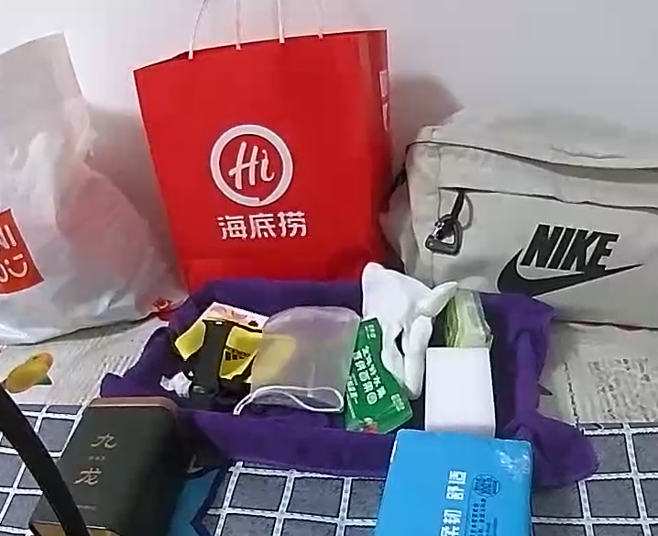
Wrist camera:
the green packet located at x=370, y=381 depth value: 44.8 cm
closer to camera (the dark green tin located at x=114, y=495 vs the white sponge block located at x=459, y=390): the dark green tin
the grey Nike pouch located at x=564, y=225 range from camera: 50.4 cm
